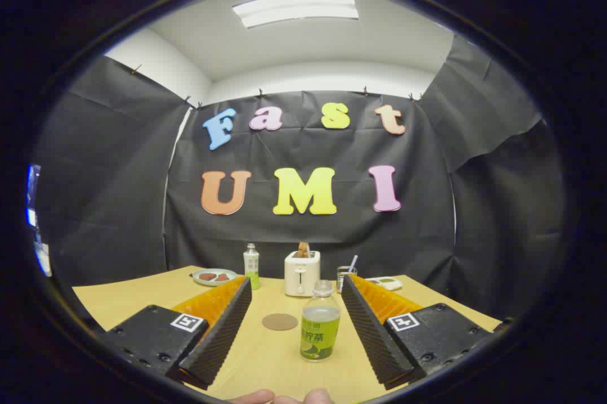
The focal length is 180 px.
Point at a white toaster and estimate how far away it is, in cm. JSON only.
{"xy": [302, 272], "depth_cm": 58.5}
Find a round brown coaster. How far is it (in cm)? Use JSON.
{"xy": [280, 322], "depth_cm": 38.6}
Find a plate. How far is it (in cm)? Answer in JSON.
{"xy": [213, 276], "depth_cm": 68.6}
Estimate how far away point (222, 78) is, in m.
1.528
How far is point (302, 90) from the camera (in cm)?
110.7
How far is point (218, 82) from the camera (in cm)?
151.9
